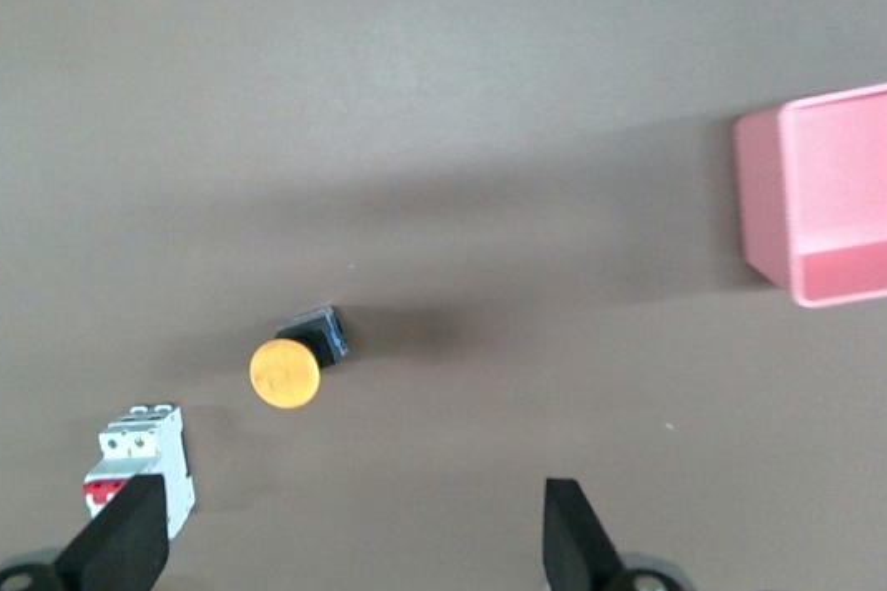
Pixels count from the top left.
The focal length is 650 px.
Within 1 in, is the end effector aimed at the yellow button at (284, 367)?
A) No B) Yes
A) No
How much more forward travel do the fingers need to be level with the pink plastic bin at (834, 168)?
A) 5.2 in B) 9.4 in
B) 9.4 in
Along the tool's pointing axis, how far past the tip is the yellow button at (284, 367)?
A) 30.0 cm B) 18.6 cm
B) 18.6 cm
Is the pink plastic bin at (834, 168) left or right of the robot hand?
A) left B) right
B) right
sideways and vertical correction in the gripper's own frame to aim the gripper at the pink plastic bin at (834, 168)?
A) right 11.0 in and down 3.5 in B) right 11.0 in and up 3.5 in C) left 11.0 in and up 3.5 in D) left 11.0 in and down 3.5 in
B) right 11.0 in and up 3.5 in
